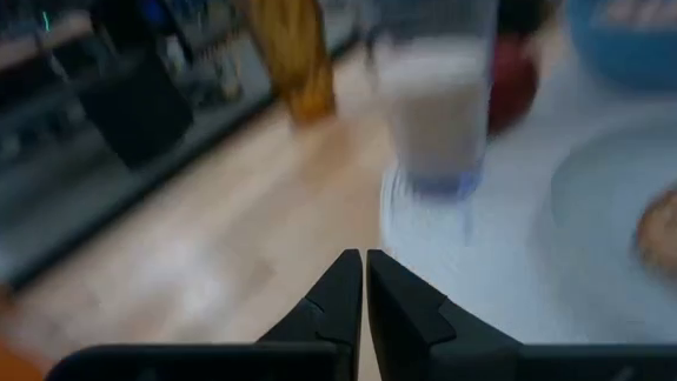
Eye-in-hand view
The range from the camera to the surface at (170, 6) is 336.6 cm.
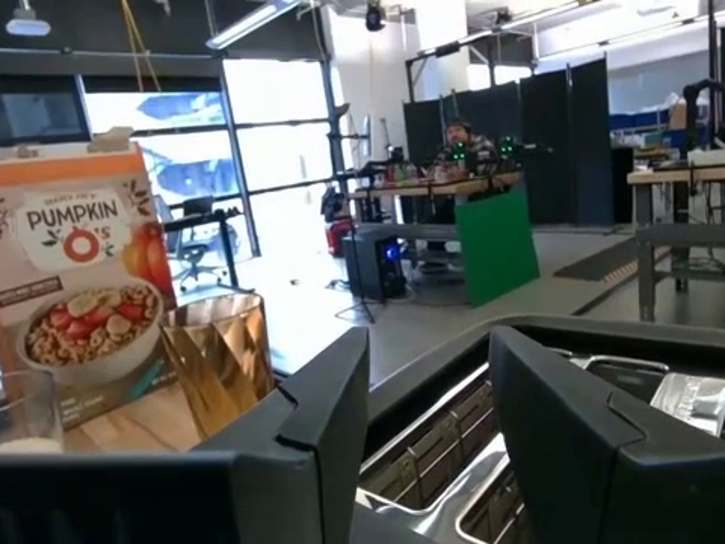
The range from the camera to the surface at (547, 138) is 459.4 cm.
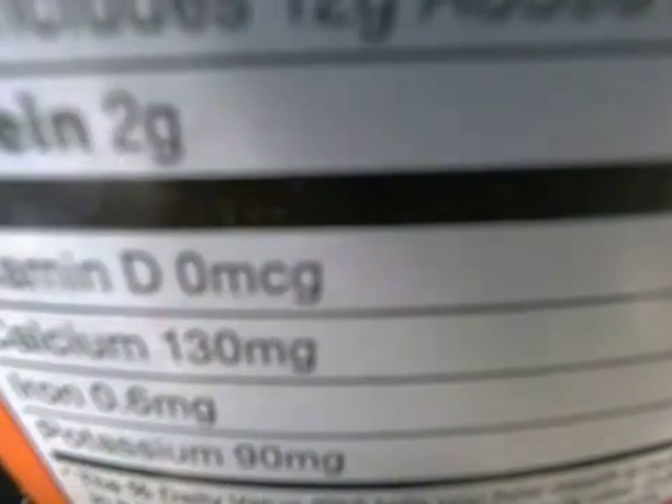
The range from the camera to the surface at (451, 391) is 3.0 cm.
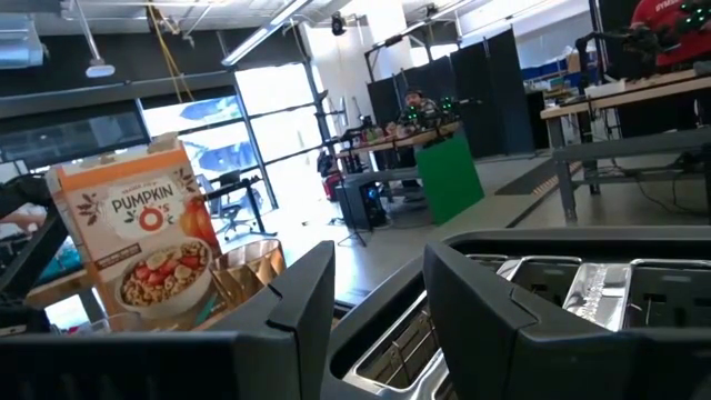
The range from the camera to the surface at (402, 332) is 19.4 cm.
